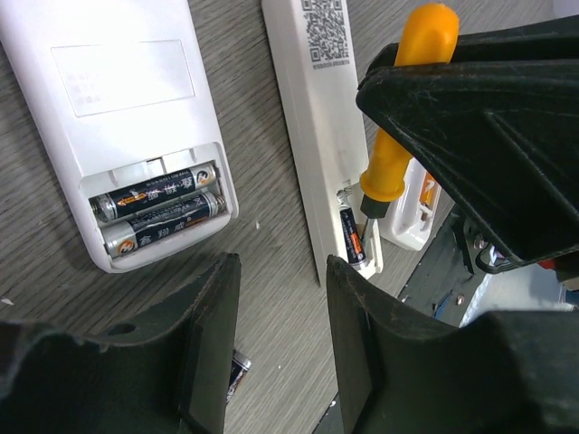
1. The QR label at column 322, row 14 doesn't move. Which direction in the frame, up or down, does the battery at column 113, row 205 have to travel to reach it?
up
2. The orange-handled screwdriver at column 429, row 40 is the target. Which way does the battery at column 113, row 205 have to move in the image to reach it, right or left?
right
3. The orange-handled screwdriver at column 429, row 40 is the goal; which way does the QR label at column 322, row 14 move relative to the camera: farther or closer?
closer
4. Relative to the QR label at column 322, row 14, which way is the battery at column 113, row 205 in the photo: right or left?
left
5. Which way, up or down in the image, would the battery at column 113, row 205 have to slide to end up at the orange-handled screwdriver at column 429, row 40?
up
